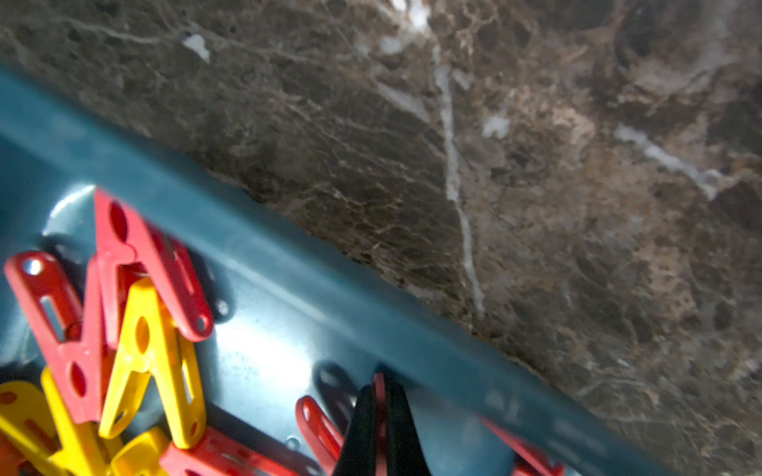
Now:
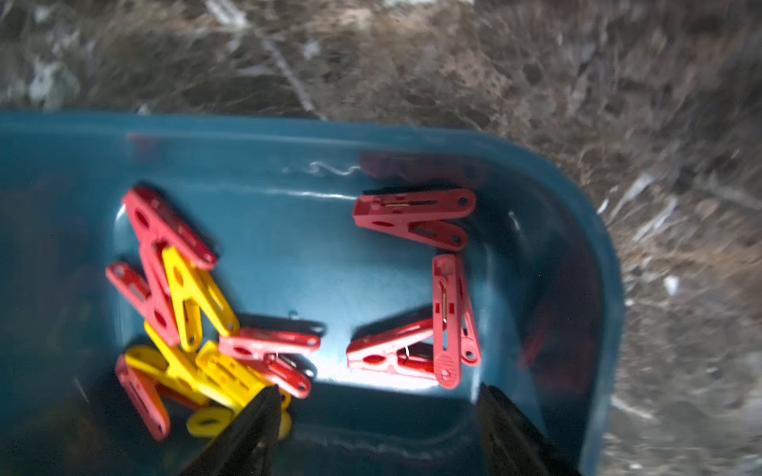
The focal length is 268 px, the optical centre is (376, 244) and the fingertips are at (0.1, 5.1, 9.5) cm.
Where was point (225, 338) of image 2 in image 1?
[179, 451]
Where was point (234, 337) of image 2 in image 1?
[194, 455]
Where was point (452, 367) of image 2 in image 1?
out of view
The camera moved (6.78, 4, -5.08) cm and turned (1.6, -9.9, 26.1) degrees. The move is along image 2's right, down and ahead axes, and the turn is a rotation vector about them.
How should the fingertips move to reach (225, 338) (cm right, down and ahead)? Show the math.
Same point in image 1: (179, 451)
Lens distortion: small
With the camera's turn undone = (179, 451) rotated by (-1.6, 9.9, -26.1) degrees = (340, 500)
Shift in y = 500 - 338 = 162 px
Pixels from centre = 500 - 244 = 256 px
Depth = (focal length * move down - pixels from centre * move ahead) / shift = (268 * 4 - 256 * (-5.08)) / 162 = (1072 - (-1300.48)) / 162 = 2372.48 / 162 = 14.6 cm
Right of the camera ≈ -8.3 cm
Down from the camera ≈ 4.8 cm
Offset = (right, down, depth) - fingertips = (-8.3, 4.8, 14.6) - (0.1, 5.1, 9.5) = (-8.4, -0.3, 5.1) cm
If I closed now, would that point be between the fingertips? no
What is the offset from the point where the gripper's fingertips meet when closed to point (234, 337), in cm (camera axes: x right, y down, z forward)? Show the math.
Same point in image 1: (194, 455)
Lens distortion: small
With the camera's turn undone = (194, 455) rotated by (-1.6, 9.9, -26.1) degrees = (354, 500)
Shift in y = 500 - 337 = 163 px
Pixels from centre = 500 - 244 = 256 px
Depth = (focal length * move down - pixels from centre * move ahead) / shift = (268 * 4 - 256 * (-5.08)) / 163 = (1072 - (-1300.48)) / 163 = 2372.48 / 163 = 14.6 cm
Right of the camera ≈ -7.8 cm
Down from the camera ≈ 4.7 cm
Offset = (right, down, depth) - fingertips = (-7.8, 4.7, 14.6) - (0.1, 5.1, 9.5) = (-7.9, -0.4, 5.1) cm
If I closed now, would that point be between the fingertips? no
